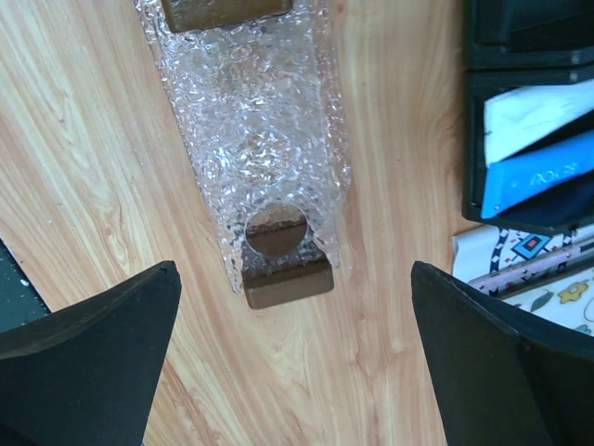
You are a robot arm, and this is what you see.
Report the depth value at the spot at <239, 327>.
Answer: The camera is 37.9 cm from the spot at <239, 327>.
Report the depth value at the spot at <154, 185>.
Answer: The camera is 29.8 cm from the spot at <154, 185>.
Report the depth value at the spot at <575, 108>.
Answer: The camera is 27.5 cm from the spot at <575, 108>.
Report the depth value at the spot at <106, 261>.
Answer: The camera is 32.0 cm from the spot at <106, 261>.
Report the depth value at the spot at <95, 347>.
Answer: The camera is 8.6 cm from the spot at <95, 347>.
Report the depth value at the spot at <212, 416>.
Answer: The camera is 43.1 cm from the spot at <212, 416>.
